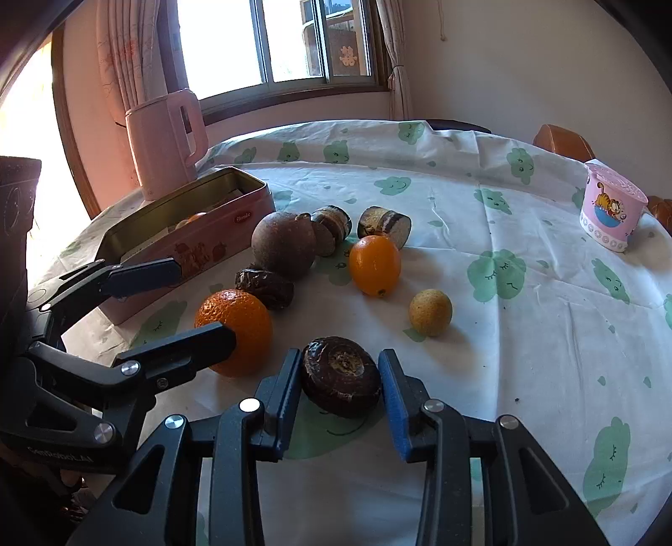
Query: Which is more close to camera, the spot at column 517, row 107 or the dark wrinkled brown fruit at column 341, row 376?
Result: Looks like the dark wrinkled brown fruit at column 341, row 376.
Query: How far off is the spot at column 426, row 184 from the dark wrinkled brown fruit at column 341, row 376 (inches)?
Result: Looks like 10.9 inches.
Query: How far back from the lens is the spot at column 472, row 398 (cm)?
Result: Around 10.9 centimetres.
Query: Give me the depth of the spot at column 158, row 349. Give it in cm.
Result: 7.7 centimetres or so.
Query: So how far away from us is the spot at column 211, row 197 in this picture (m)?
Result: 0.312 metres, roughly.
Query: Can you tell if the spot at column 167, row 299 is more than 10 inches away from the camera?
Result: no
